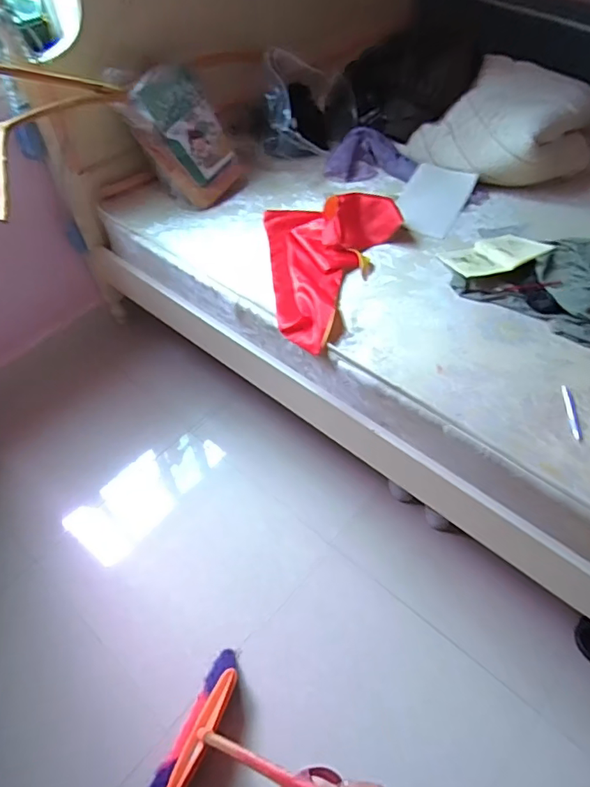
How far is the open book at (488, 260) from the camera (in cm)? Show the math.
Opposite edges: (448, 268), (551, 244)
Physical size ≈ 28.4 cm
Size in the image = sqrt((551 - 448)^2 + (268 - 244)^2) = 106 px
Focal length ≈ 500 px
Depth = focal length * physical size / size in the image = 500 * 28.4 / 106 = 134.0 cm
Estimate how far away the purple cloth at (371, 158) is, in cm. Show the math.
Opposite edges: (325, 164), (417, 164)
Physical size ≈ 29.9 cm
Size in the image = 417 - 325 = 92 px
Depth = focal length * physical size / size in the image = 500 * 29.9 / 92 = 162.5 cm
